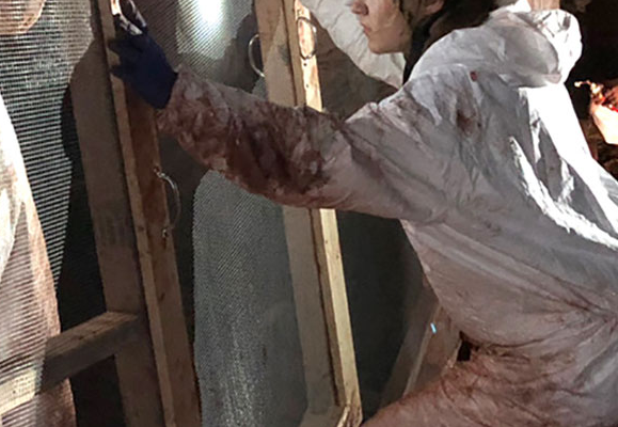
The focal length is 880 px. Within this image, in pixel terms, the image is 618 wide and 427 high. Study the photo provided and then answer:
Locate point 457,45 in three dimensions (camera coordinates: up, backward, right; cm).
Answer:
(39, -205, 34)

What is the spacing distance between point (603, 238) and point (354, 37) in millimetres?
891

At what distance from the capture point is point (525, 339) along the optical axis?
2270 mm

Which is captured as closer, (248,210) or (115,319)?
(115,319)

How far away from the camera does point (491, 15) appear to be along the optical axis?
2161mm

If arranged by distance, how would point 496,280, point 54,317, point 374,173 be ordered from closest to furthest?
point 54,317
point 374,173
point 496,280

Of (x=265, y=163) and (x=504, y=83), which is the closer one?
(x=265, y=163)

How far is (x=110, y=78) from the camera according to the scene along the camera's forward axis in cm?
151

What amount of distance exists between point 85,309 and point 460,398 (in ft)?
3.92

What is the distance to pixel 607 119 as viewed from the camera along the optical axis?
6537 mm

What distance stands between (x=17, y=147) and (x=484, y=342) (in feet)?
4.59

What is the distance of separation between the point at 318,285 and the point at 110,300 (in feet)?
2.91

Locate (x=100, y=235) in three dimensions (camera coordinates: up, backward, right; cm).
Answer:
(-4, -156, -37)

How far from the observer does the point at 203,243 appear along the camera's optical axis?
2075 mm

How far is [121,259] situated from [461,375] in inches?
45.9

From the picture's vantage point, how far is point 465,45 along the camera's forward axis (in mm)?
2045

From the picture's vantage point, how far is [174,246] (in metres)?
1.85

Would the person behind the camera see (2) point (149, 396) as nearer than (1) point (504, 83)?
Yes

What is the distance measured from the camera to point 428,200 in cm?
199

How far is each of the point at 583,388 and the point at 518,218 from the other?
493 mm

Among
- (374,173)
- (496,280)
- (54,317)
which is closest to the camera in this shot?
(54,317)

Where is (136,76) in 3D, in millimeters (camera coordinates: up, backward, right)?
(239, -1499, -303)

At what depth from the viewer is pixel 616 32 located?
28.7 feet
